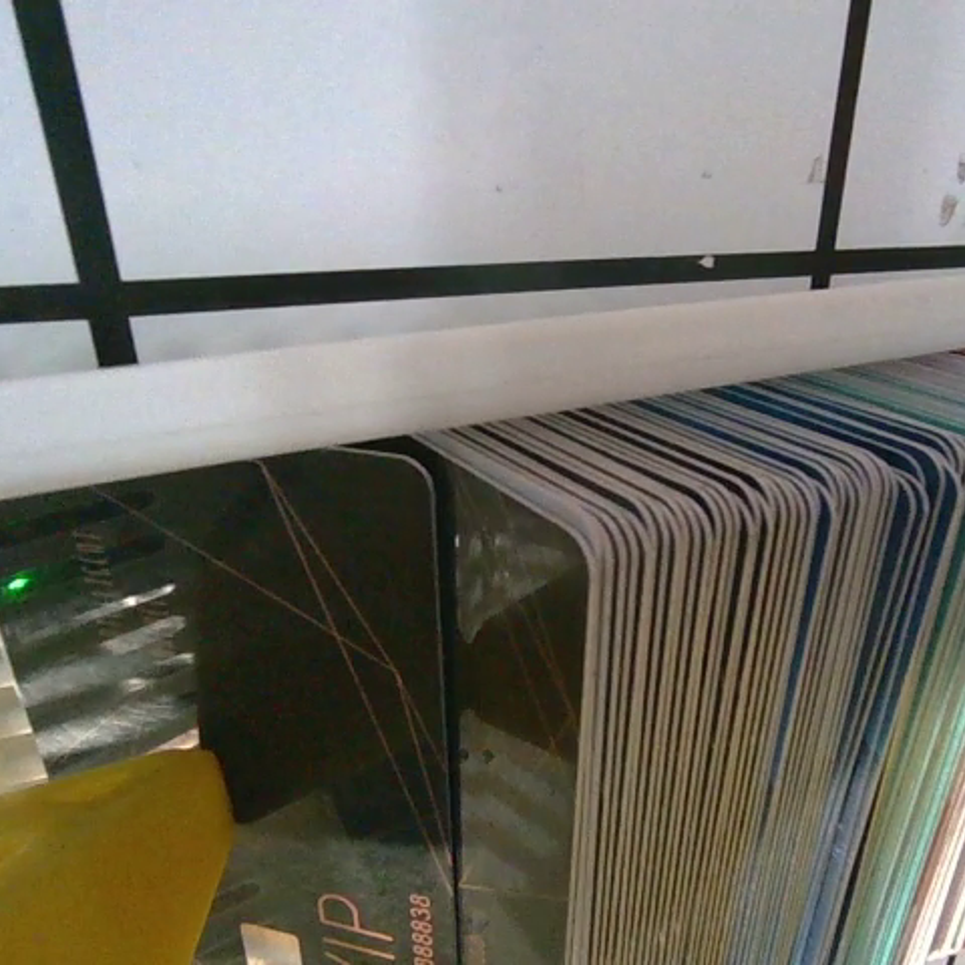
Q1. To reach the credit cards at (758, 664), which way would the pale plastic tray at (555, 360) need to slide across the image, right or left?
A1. Right

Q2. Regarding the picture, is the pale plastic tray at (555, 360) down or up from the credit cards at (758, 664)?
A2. Up

